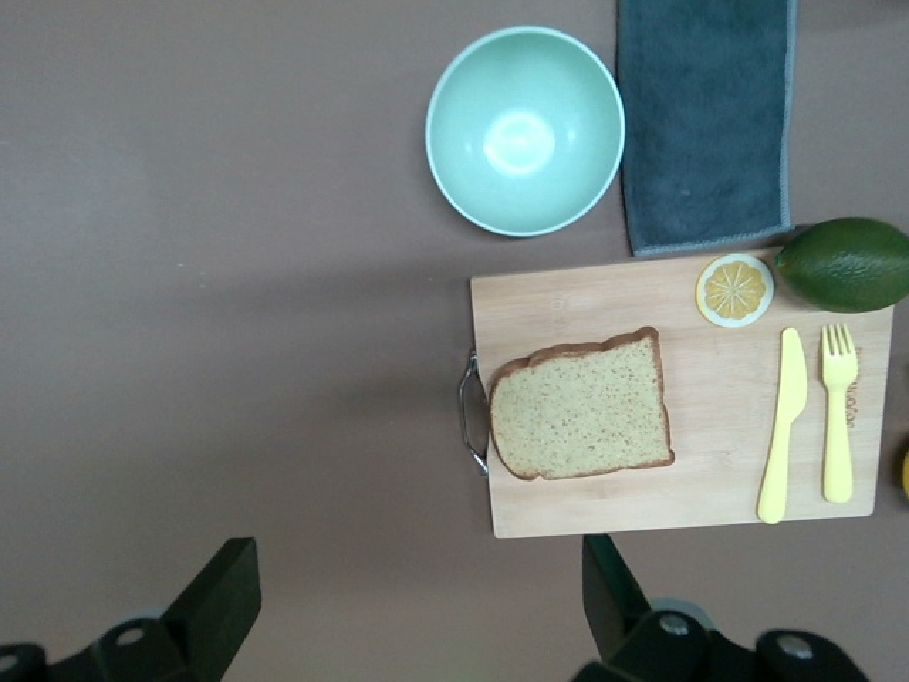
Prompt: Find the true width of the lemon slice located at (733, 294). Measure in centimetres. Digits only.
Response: 5.9

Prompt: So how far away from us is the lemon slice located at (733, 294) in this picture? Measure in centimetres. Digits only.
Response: 42.7

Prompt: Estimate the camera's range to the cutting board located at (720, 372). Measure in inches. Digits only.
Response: 17.6

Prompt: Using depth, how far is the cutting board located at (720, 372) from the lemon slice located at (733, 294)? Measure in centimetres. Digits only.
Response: 6.5

